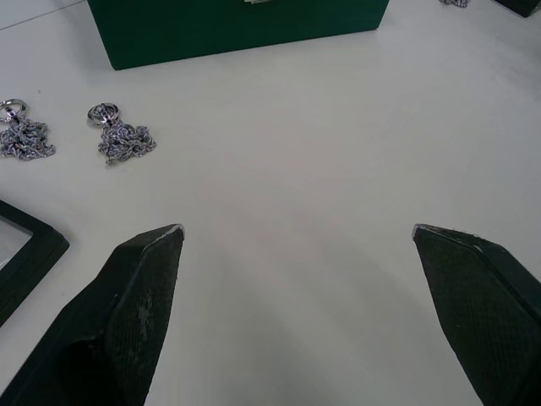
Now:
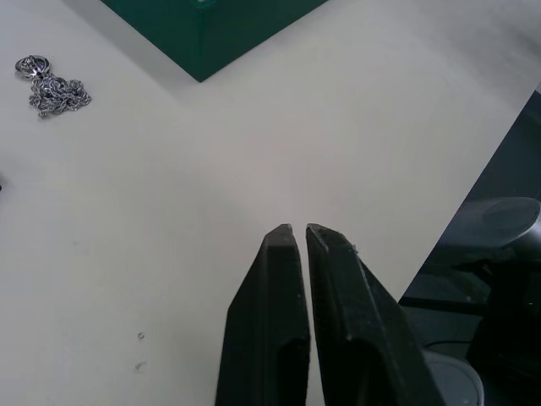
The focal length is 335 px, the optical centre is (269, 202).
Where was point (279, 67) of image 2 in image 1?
[347, 104]
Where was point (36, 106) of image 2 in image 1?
[104, 153]
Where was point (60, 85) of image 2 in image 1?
[127, 131]
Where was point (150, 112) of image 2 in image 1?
[215, 156]
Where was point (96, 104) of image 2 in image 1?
[161, 149]
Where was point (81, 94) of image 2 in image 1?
[147, 140]
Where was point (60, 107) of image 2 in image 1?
[126, 154]
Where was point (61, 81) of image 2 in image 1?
[128, 128]
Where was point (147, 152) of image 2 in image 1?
[211, 200]
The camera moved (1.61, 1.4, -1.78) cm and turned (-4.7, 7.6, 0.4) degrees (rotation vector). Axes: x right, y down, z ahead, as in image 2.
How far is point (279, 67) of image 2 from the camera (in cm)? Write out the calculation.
In image 1: (347, 104)
Lens distortion: small
Corrected for the turn = (347, 104) rotated by (4.7, -7.6, -0.4) degrees = (302, 75)
Parallax in x = 302 - 279 = 23 px
Pixels from centre = 302 - 269 = 33 px
Depth = (focal length · move right - pixels from centre · move ahead) / parallax = (335 · 1.61 - 33 · (-1.78)) / 23 = (539.35 - (-58.74)) / 23 = 598.09 / 23 = 26.0 cm
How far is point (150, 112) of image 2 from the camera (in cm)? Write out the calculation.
In image 1: (215, 156)
Lens distortion: small
Corrected for the turn = (215, 156) rotated by (4.7, -7.6, -0.4) degrees = (166, 126)
Parallax in x = 166 - 150 = 16 px
Pixels from centre = 166 - 269 = -103 px
Depth = (focal length · move right - pixels from centre · move ahead) / parallax = (335 · 1.61 - (-103) · (-1.78)) / 16 = (539.35 - 183.34) / 16 = 356.01 / 16 = 22.3 cm
